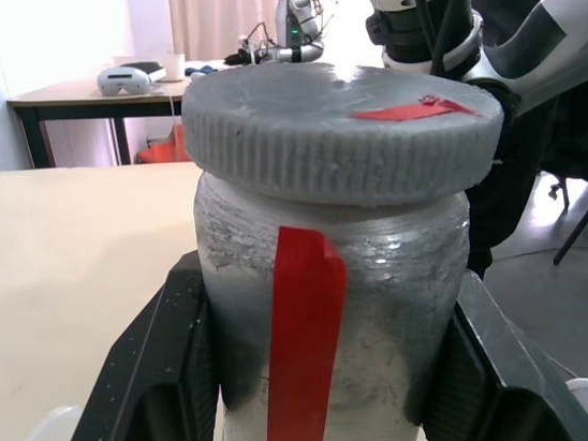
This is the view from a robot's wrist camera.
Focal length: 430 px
Roughly how far is the spot at (362, 344) from the spot at (420, 405) in the actual scene?
(A) 165 millimeters (B) 44 millimeters (C) 23 millimeters (D) 85 millimeters
Answer: (C) 23 millimeters
Roughly how far is the spot at (503, 320) from the spot at (515, 336) in the actual scene, in mm? A rough figure will do.
Answer: 3 millimeters
Roughly how far is the spot at (295, 336) from the spot at (437, 425) in the actual scene?
(A) 34 millimeters (B) 51 millimeters (C) 22 millimeters
Answer: (A) 34 millimeters
Give me the range from the camera to the spot at (515, 336).
(A) 65 millimeters (B) 44 millimeters (C) 30 millimeters
Answer: (A) 65 millimeters
Give the depth of the spot at (437, 425) relative to the camera.
(A) 46 millimeters (B) 74 millimeters
Answer: (B) 74 millimeters
distance camera the spot at (503, 320)
(A) 121 millimeters (B) 38 millimeters (C) 68 millimeters
Answer: (C) 68 millimeters
What is the depth value of the spot at (362, 344)?
(A) 62 millimeters (B) 30 millimeters
Answer: (A) 62 millimeters
